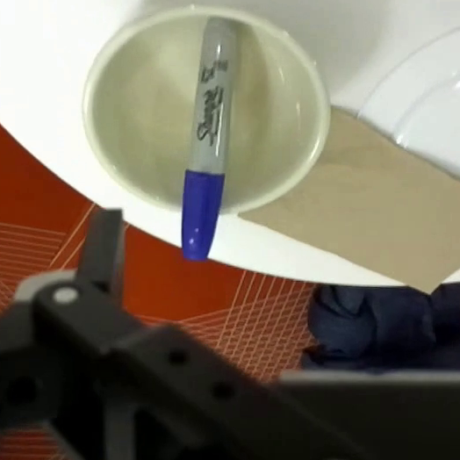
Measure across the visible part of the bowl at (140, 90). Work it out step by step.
Real size ≈ 12.9 cm
Edges: (83, 101), (329, 117)
Size in pixels = √((329 − 83)² + (117 − 101)²) = 247 px
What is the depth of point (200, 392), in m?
0.08
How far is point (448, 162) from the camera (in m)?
0.42
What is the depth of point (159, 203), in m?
0.38
